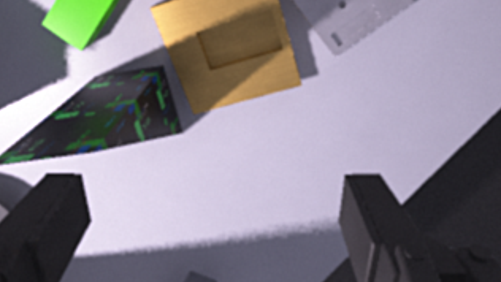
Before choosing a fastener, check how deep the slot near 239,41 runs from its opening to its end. approximately 0.9 cm
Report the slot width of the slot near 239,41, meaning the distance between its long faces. approximately 3.5 cm
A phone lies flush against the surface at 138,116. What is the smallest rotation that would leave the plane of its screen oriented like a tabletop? approximately 90 deg
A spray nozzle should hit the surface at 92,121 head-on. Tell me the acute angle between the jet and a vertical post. approximately 90 deg
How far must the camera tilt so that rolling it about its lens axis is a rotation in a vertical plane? approximately 61 deg
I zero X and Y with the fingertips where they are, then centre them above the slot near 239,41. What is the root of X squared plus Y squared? approximately 0.9 cm
